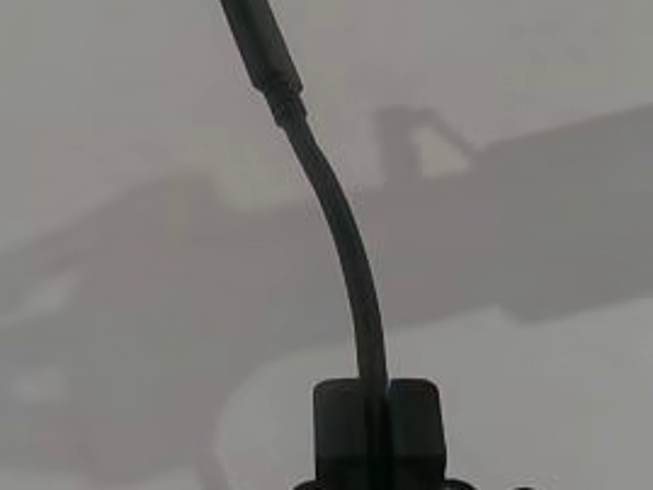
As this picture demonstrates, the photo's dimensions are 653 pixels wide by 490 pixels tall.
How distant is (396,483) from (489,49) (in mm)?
249

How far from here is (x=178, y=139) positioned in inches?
14.60

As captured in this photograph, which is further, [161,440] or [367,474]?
[161,440]

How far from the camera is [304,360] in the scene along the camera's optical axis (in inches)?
11.84

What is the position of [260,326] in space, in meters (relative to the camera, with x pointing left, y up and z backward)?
(0.021, -0.027, -0.311)

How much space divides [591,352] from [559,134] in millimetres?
88

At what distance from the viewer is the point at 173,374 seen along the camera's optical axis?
0.305 m

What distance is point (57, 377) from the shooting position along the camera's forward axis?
31.2cm

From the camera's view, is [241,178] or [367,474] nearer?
[367,474]

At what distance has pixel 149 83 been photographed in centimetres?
39.4

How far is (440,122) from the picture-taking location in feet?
1.142

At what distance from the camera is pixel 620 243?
0.303 metres

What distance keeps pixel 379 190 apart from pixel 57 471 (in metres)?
0.142

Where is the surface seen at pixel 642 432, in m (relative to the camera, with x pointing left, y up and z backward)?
(-0.089, -0.053, -0.264)

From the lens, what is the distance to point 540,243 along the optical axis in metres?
0.308

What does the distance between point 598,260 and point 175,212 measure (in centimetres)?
14.8

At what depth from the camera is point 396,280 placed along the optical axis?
31.1 cm

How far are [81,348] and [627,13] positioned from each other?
234 mm

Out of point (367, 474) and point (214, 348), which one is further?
point (214, 348)

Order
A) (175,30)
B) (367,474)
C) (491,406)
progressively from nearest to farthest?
(367,474) → (491,406) → (175,30)

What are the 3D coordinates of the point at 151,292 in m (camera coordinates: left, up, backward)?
(0.059, -0.017, -0.327)

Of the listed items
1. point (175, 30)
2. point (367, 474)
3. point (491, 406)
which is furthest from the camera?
point (175, 30)

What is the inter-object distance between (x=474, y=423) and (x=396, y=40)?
16.8 cm
